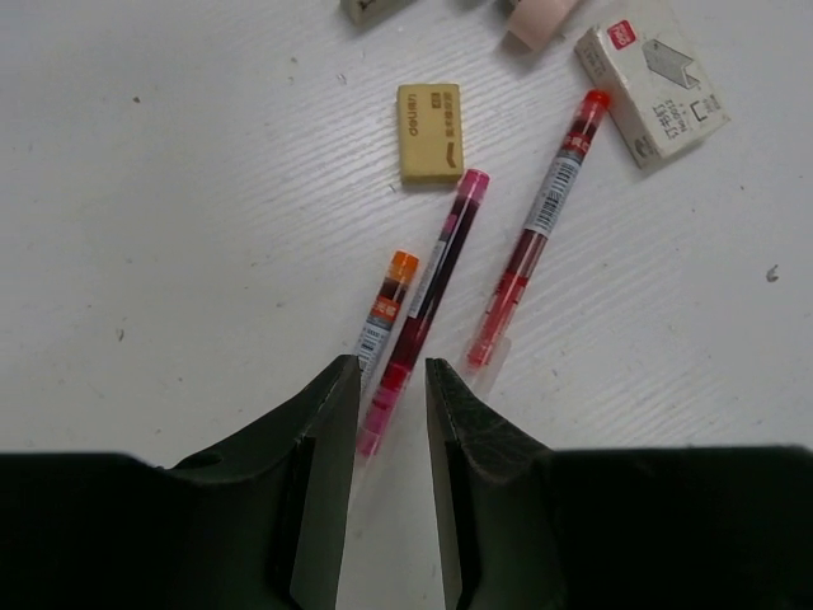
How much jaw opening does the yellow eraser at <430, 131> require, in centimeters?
2.2
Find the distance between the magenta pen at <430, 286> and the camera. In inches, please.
7.1
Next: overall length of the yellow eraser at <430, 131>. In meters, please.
0.034
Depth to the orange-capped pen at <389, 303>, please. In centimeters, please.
17.9
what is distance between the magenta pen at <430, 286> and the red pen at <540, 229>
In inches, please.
1.8
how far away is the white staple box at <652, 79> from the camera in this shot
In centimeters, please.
17.6
